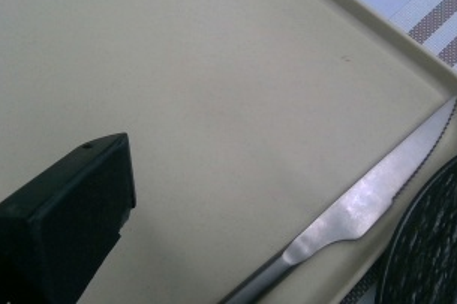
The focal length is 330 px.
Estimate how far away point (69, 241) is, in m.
0.06
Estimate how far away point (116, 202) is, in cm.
8.0
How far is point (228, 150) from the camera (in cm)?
18.4
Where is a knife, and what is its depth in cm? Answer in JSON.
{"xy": [364, 207], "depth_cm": 16.7}
